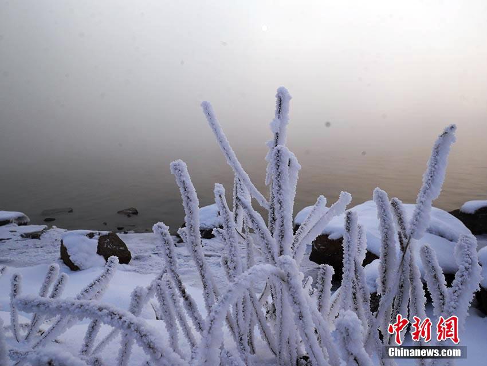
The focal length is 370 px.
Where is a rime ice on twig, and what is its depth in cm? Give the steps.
Location: (432, 183)
Opposite edges: (413, 237), (451, 124)
Size in pixels = √((451 − 413)² + (237 − 124)²) = 119 px
Actual size ≈ 23.1 cm
Depth = focal length × actual size ÷ size in pixels = 370 × 23.1 ÷ 119 = 71.8 cm
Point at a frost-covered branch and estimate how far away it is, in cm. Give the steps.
Location: (193, 228)
Opposite edges: (179, 161), (209, 310)
Size in pixels = √((209 − 179)² + (310 − 161)²) = 152 px
Actual size ≈ 31.9 cm
Depth = focal length × actual size ÷ size in pixels = 370 × 31.9 ÷ 152 = 77.7 cm
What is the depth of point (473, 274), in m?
0.66
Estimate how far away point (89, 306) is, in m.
0.60
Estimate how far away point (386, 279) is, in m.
0.78
